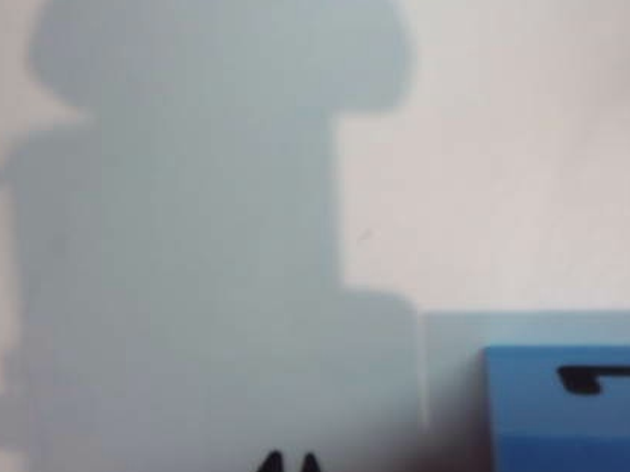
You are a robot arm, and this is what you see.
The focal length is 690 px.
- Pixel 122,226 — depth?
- Approximately 16.8 cm.
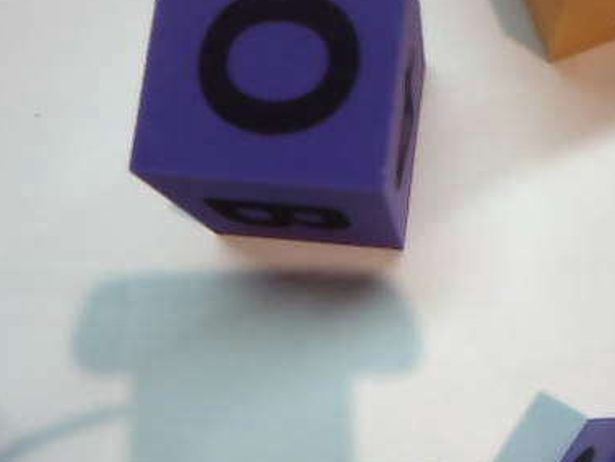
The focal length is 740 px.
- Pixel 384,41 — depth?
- Approximately 14.3 cm.
